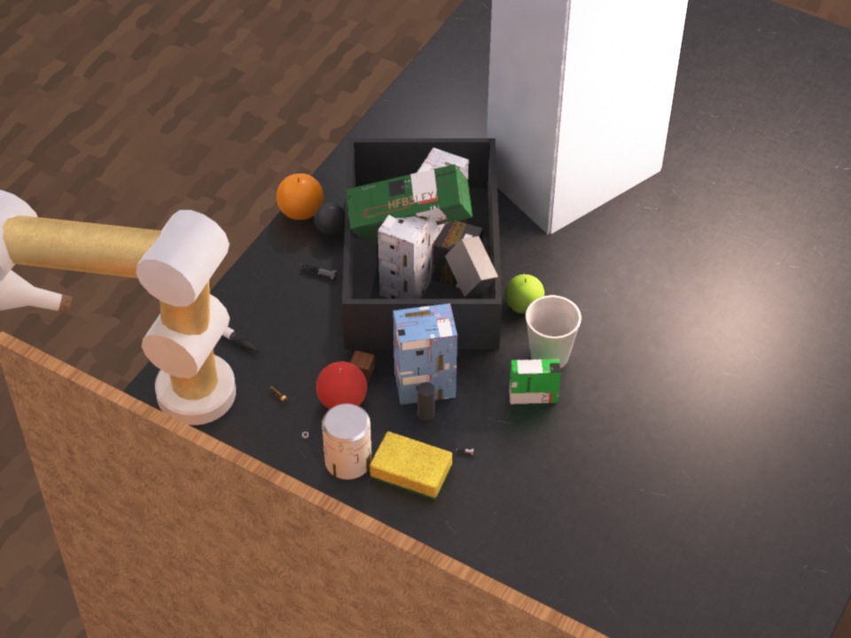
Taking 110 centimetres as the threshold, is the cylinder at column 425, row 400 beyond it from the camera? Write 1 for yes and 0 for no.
1
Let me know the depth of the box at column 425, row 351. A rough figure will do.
Approximately 267 centimetres
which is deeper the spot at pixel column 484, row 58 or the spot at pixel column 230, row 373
The spot at pixel column 484, row 58
